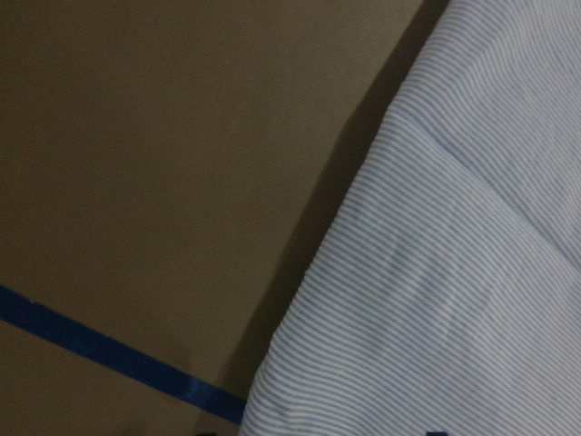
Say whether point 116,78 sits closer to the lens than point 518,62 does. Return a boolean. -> true
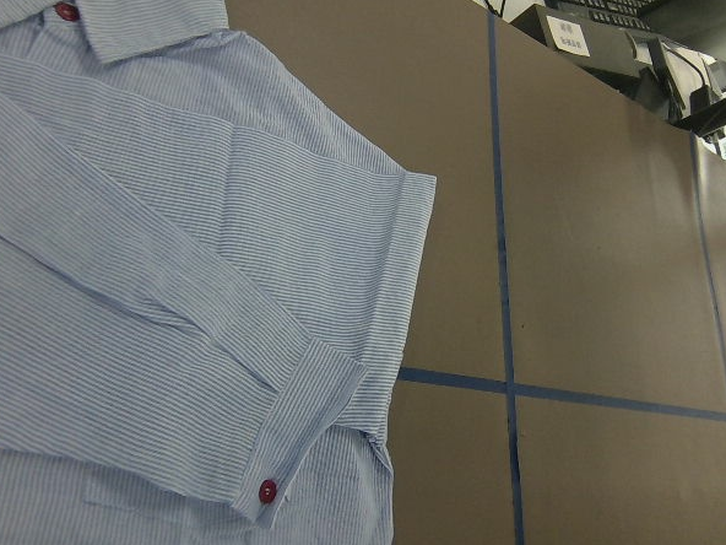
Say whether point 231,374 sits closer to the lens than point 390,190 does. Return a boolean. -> true
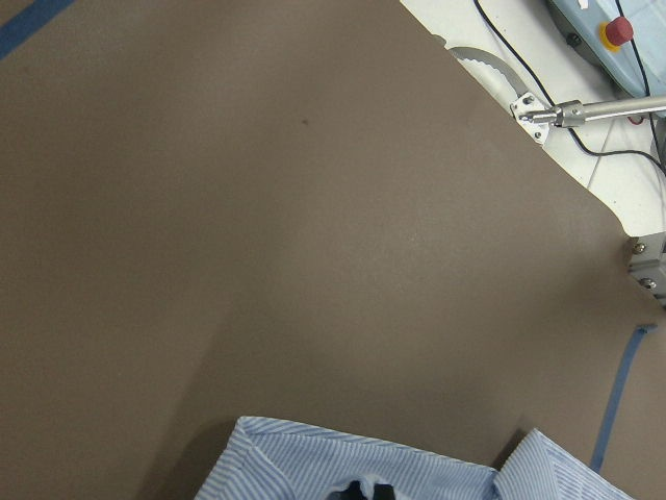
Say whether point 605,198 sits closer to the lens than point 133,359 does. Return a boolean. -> false
